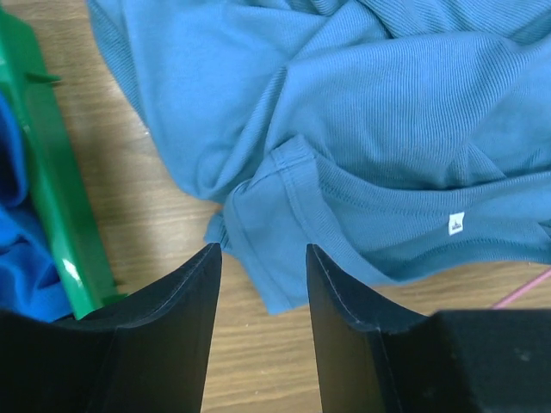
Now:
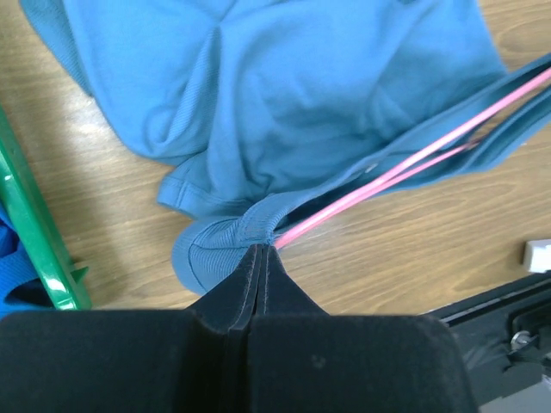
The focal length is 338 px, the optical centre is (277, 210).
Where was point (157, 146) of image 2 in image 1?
[205, 191]
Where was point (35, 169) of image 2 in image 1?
[92, 194]
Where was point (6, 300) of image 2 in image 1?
hidden
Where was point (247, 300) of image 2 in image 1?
on the gripper
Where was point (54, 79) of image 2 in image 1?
[117, 108]
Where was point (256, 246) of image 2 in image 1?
moved
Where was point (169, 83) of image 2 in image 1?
[227, 120]
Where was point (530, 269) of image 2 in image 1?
out of view
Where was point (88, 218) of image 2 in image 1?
[135, 245]
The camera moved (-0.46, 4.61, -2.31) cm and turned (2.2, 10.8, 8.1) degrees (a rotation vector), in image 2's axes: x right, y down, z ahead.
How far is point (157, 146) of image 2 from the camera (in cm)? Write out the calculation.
Match in image 1: (205, 191)
Lens distortion: small
Without the rotation = (205, 191) rotated by (-2.2, -10.8, -8.1) degrees = (134, 219)
Disparity in y = 219 − 146 = 73 px
Pixels from centre = 219 − 210 = 9 px
Depth = (focal length × move down − pixels from centre × move ahead) / disparity = (338 × 4.61 − 9 × (-2.31)) / 73 = (1558.18 − (-20.79)) / 73 = 1578.97 / 73 = 21.6 cm
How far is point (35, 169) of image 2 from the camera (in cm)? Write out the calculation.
Match in image 1: (92, 194)
Lens distortion: small
Without the rotation = (92, 194) rotated by (-2.2, -10.8, -8.1) degrees = (-1, 240)
Disparity in y = 240 − 169 = 71 px
Pixels from centre = 240 − 210 = 30 px
Depth = (focal length × move down − pixels from centre × move ahead) / disparity = (338 × 4.61 − 30 × (-2.31)) / 71 = (1558.18 − (-69.3)) / 71 = 1627.48 / 71 = 22.9 cm
